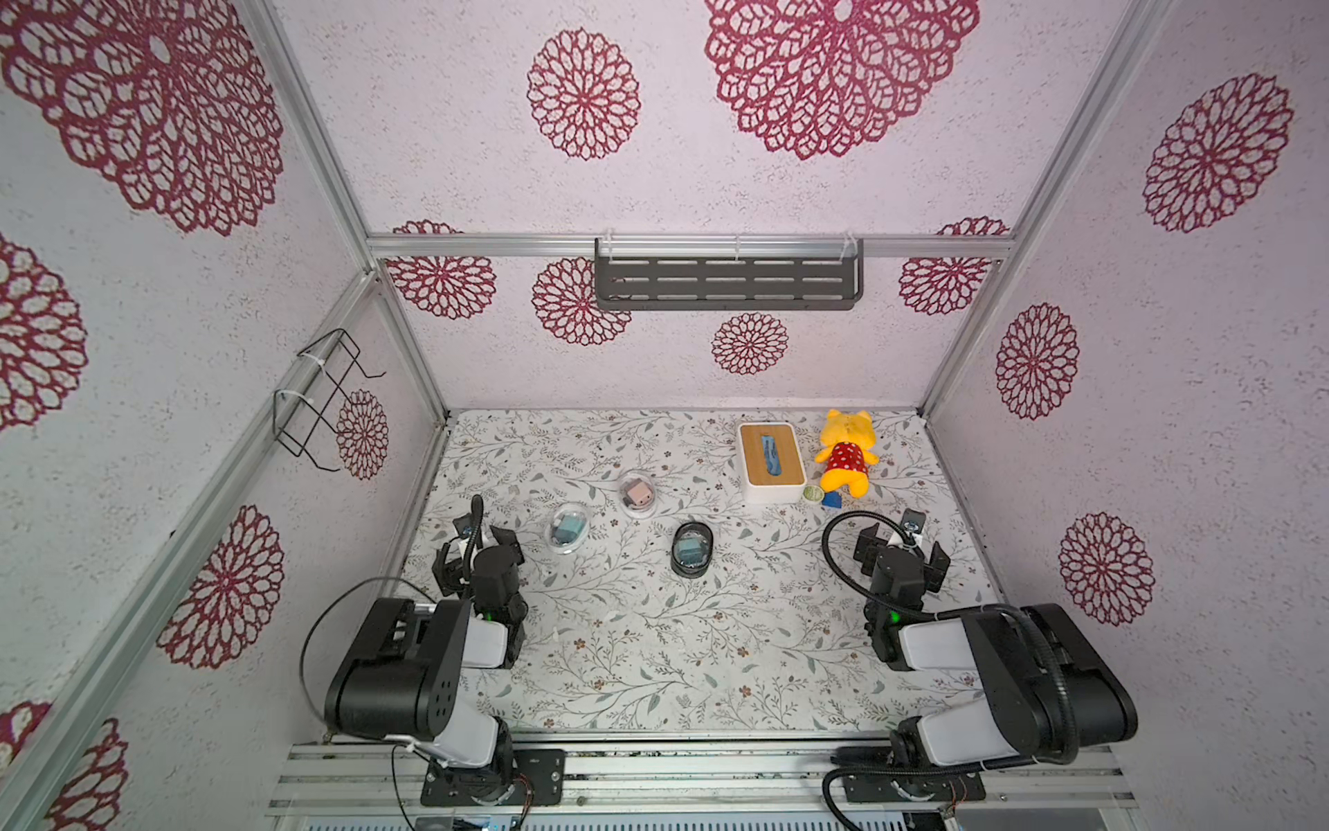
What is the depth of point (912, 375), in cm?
120.7
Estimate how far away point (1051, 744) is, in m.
0.44
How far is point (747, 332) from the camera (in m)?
1.13
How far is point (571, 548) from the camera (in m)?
0.99
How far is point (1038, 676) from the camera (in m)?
0.47
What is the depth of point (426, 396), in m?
1.20
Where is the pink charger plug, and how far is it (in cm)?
(639, 492), 106.0 cm
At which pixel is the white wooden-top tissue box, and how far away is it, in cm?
(771, 461), 110.4 cm
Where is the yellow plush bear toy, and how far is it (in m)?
(848, 456), 1.062 m
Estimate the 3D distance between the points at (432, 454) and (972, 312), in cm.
122.2
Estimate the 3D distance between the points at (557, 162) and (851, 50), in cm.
46.9
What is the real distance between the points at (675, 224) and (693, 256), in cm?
6.5
